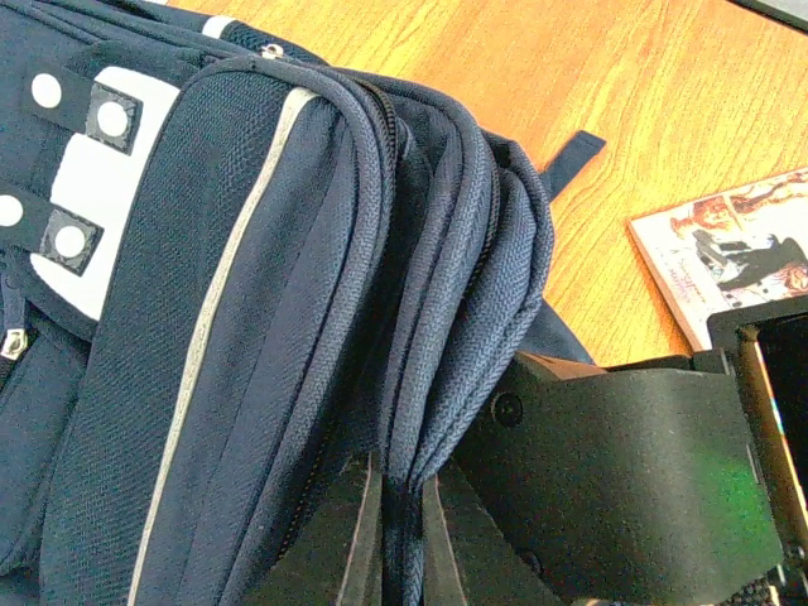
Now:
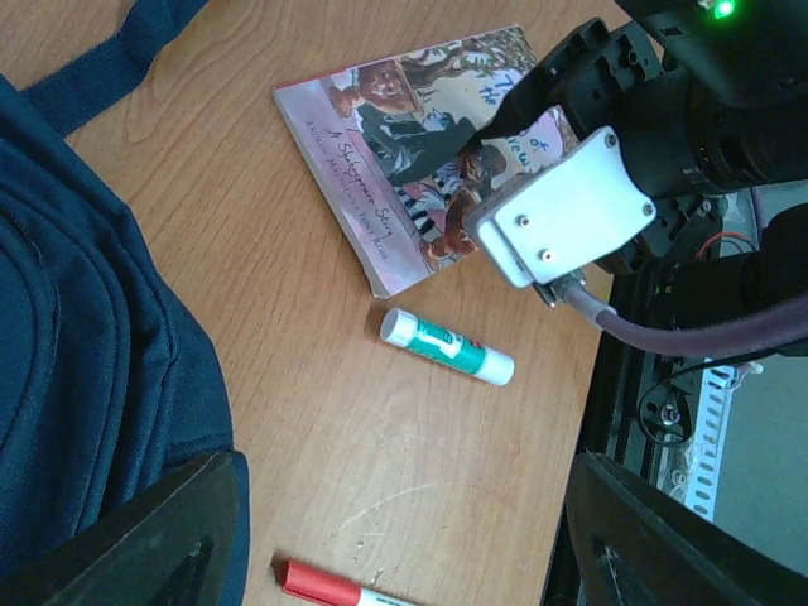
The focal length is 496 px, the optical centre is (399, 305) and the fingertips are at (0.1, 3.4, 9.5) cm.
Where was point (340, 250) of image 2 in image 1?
[672, 331]
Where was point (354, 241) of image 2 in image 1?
[683, 323]
